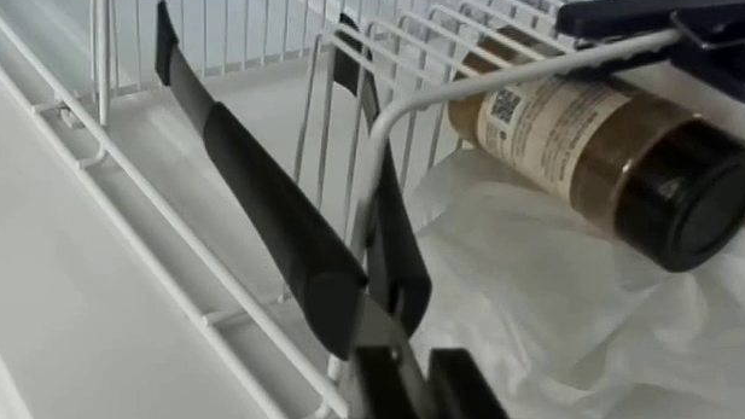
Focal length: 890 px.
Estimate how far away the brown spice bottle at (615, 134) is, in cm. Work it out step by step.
Real size: about 4.0 cm
Edges: (571, 204), (643, 91)
Apparent size = sqrt((643 - 571)^2 + (204 - 91)^2) = 134 px
Distance from the camera = focal length * real size / apparent size = 890 * 4.0 / 134 = 26.6 cm
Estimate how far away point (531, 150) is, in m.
0.30
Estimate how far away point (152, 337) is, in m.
0.34
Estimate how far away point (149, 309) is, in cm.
35.0
